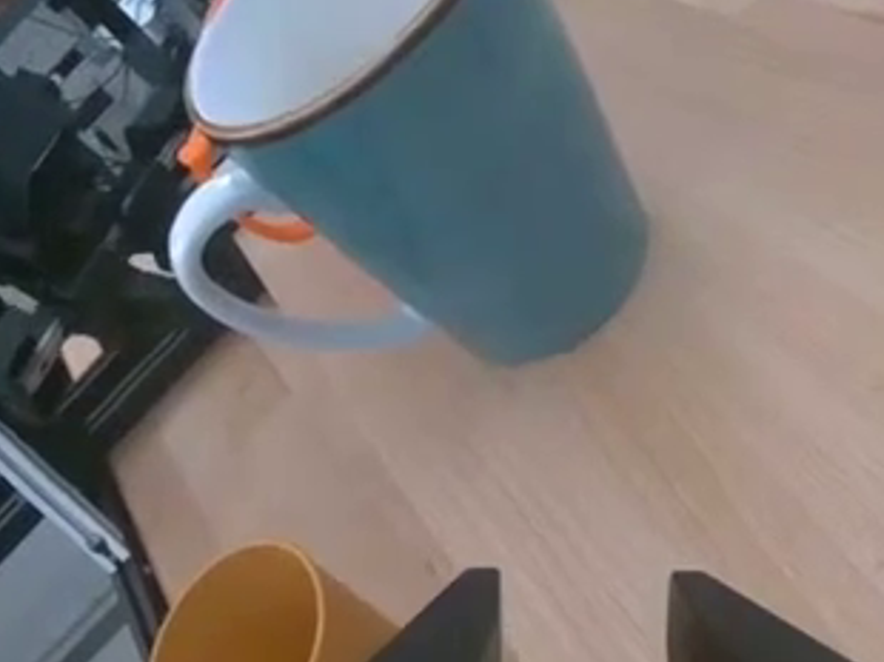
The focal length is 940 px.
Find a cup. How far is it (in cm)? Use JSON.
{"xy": [389, 95], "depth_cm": 20.6}
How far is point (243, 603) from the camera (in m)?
0.377
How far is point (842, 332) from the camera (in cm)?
25.2
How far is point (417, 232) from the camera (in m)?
0.242
